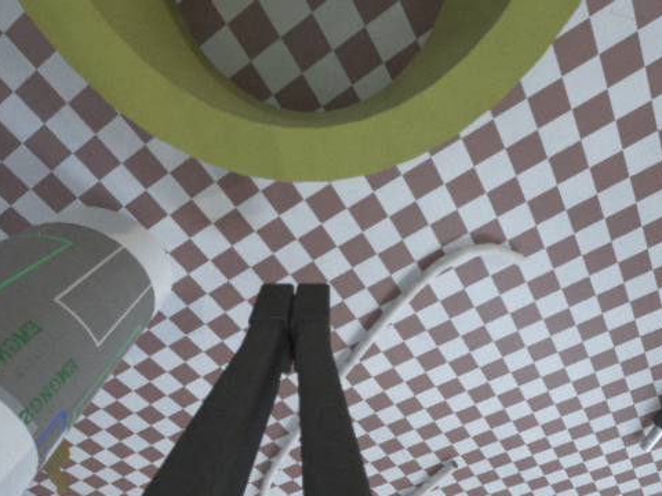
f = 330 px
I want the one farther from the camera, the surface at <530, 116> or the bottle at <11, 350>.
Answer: The surface at <530, 116>.
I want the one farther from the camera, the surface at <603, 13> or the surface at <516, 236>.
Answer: The surface at <516, 236>.
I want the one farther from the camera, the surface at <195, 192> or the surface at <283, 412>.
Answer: The surface at <283, 412>.
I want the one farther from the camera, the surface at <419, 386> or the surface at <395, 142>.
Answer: The surface at <419, 386>.
